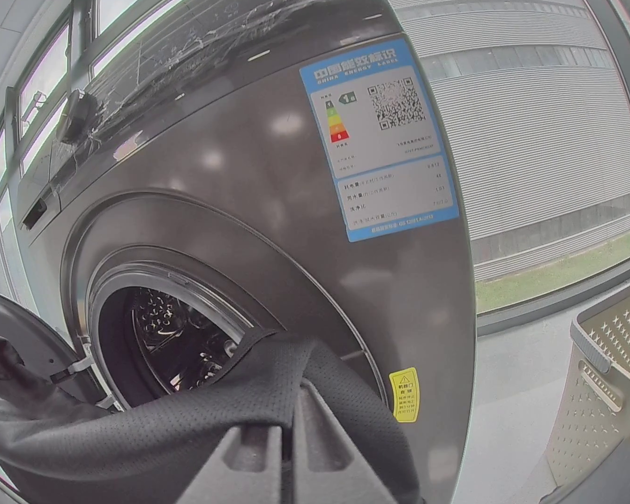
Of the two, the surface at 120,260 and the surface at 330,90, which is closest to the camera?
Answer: the surface at 330,90
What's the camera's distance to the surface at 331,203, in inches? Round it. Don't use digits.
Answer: six inches
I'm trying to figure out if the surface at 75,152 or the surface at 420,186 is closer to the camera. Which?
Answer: the surface at 420,186
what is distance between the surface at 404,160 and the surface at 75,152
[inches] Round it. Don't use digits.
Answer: twelve inches
